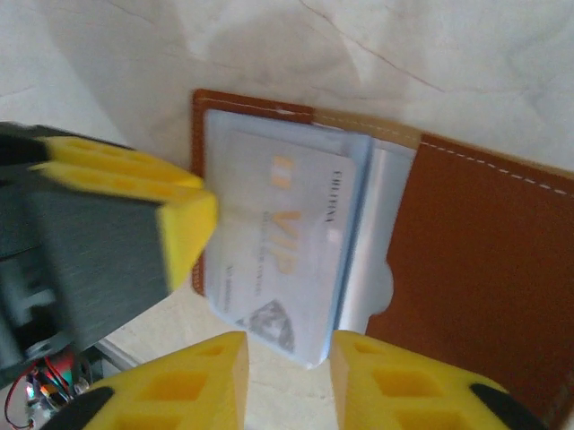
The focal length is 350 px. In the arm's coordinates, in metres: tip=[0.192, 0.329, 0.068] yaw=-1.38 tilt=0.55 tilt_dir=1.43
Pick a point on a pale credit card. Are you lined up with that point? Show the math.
Pale credit card: at (278, 251)
Going straight down, the gripper lands at: (352, 275)
Offset right in the picture: about -0.028 m
Offset up in the picture: about 0.007 m
Picture right, in the arm's axes = (cos(yaw), sin(yaw)) = (cos(-1.38), sin(-1.38)) = (0.190, -0.982)
Picture up, in the arm's axes = (-sin(yaw), cos(yaw)) = (0.982, 0.190)
Move = offset right * picture right + offset up * picture up = -0.028 * (0.190, -0.982) + 0.007 * (0.982, 0.190) = (0.002, 0.029) m
New position = tip + move = (0.192, 0.329) + (0.002, 0.029) = (0.194, 0.358) m
Length of the move = sqrt(0.002^2 + 0.029^2) = 0.029 m
Lined up (within 0.02 m)? 0.029 >= 0.02, so no
